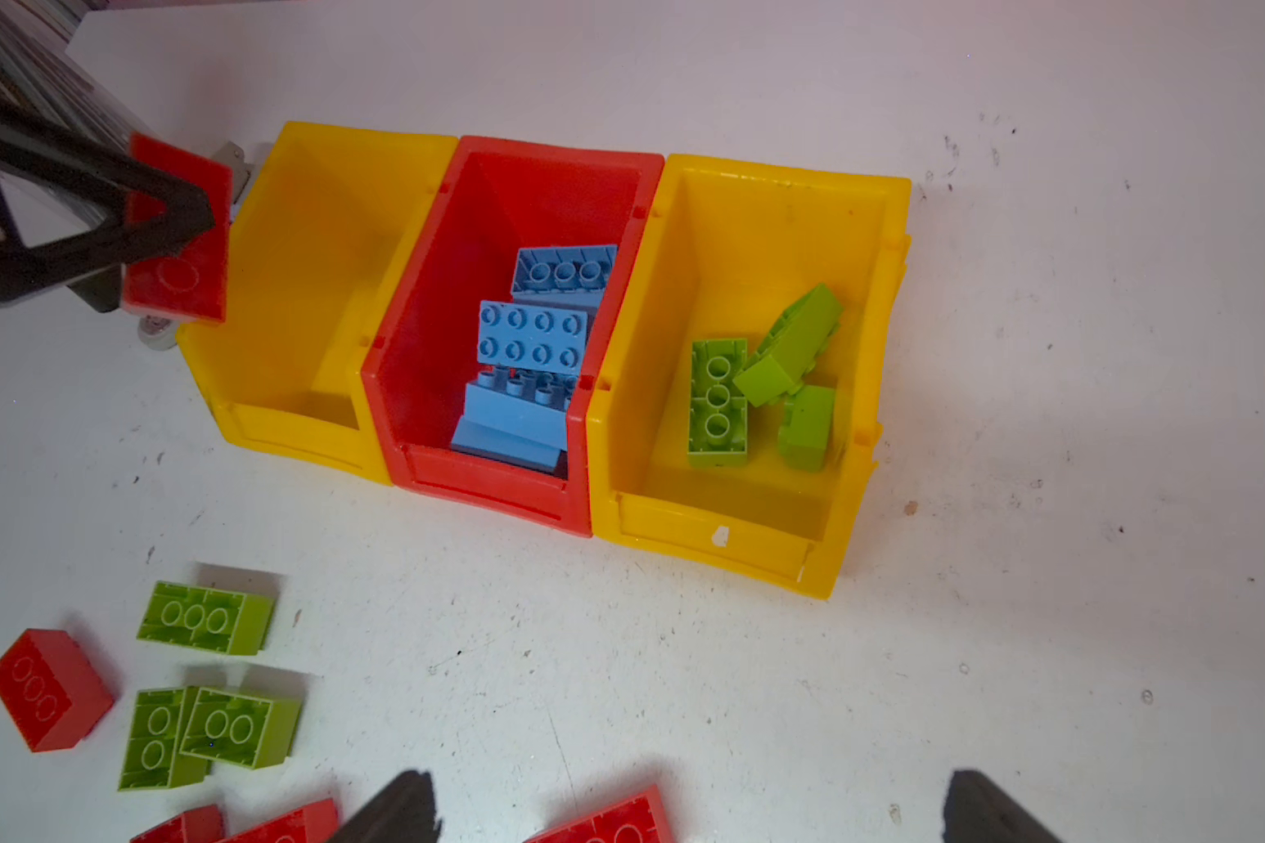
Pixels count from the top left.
Query: Suppose the green brick located at (198,618) gets nudged to the right in the picture; would it end up more centred?
Result: Yes.
Query: If the camera pans steadily, which direction, left or right, keeps the green brick located at (198,618) in view the longest?
Result: Left.
